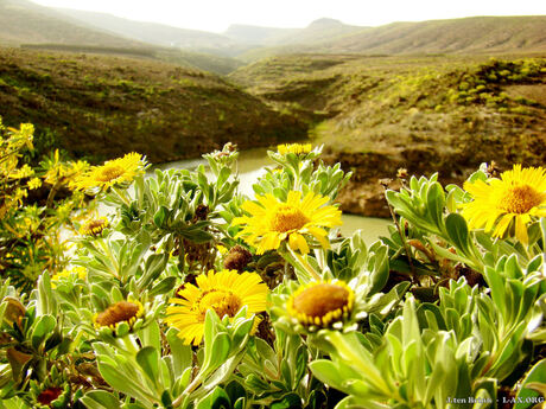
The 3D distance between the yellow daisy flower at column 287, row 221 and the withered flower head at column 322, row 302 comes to 87 millimetres.
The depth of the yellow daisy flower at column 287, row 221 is 245 millimetres.
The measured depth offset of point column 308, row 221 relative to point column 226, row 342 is 48 millimetres.
